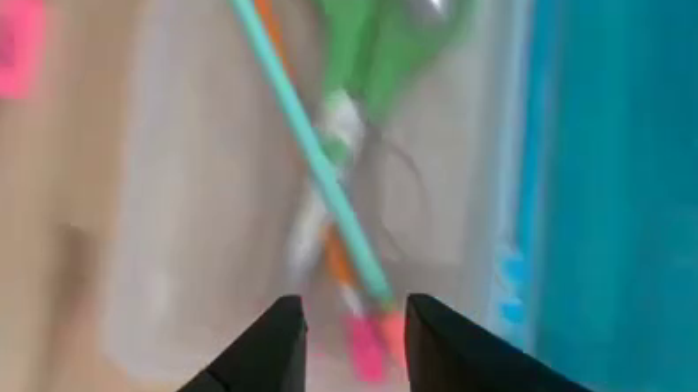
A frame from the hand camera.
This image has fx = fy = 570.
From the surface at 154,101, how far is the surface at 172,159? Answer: Around 1.1 inches.
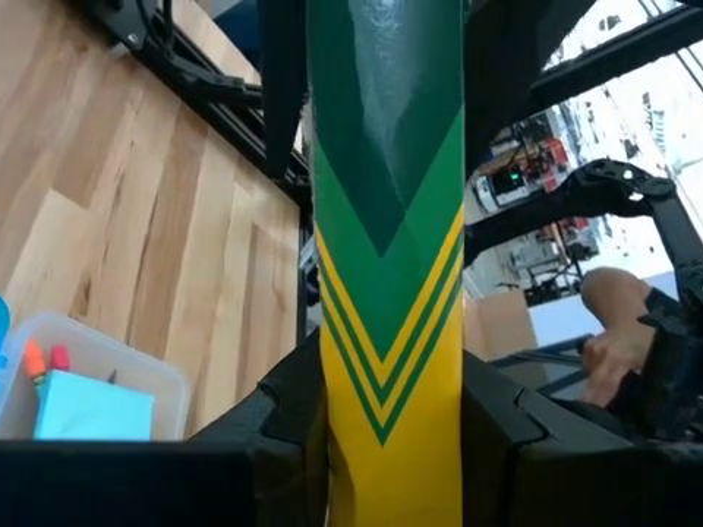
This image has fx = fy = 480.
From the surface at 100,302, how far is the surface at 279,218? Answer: Around 12.2 inches.
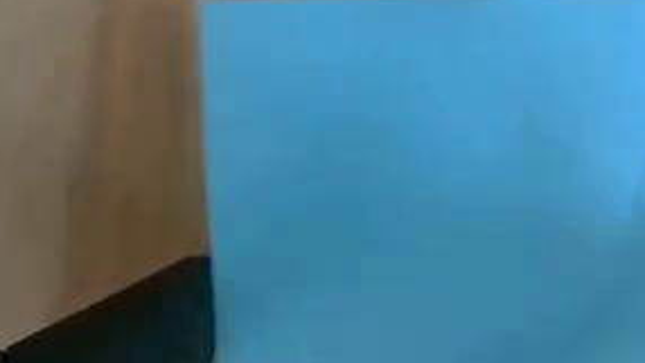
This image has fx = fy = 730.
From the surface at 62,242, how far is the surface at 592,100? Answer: Around 3.3 inches.
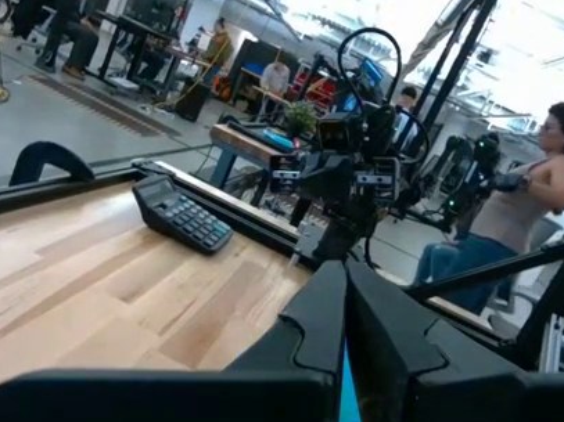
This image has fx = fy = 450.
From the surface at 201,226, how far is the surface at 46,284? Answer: Around 10.7 inches.
